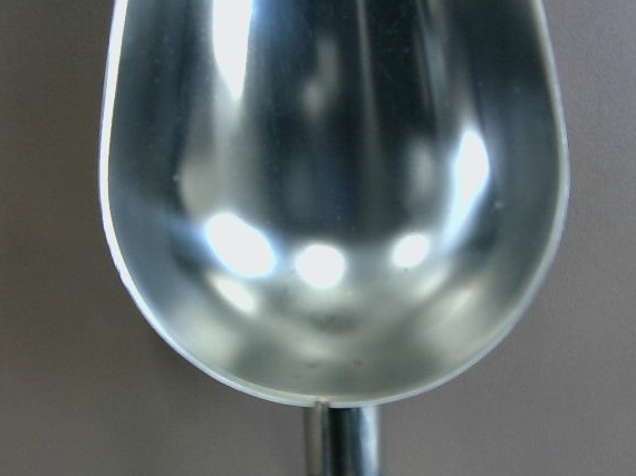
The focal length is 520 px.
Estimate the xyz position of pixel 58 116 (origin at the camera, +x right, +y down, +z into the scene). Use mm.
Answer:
(-73, -34, 145)

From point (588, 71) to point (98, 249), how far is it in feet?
0.489

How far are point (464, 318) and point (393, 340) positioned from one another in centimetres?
1.8

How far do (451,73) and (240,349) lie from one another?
0.083 m

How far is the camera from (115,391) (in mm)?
162

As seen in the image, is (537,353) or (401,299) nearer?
(401,299)

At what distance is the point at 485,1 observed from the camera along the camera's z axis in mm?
123

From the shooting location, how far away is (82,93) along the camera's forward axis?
0.471 feet

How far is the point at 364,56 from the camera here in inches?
4.79

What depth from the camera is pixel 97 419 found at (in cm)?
16.4

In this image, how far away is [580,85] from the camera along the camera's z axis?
145mm

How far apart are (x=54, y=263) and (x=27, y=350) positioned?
0.030 m

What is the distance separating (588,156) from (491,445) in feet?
0.314

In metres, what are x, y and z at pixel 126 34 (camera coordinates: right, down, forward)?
(-0.043, -0.046, 0.117)

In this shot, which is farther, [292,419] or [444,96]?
[292,419]

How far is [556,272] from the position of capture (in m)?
0.156

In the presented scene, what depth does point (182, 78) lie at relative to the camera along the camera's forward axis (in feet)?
0.391

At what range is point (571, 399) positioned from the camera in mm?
165

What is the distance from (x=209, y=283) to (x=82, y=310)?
0.057 meters

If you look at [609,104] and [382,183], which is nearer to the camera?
[382,183]

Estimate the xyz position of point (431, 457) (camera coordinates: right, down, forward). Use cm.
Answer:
(3.7, 7.2, 16.8)
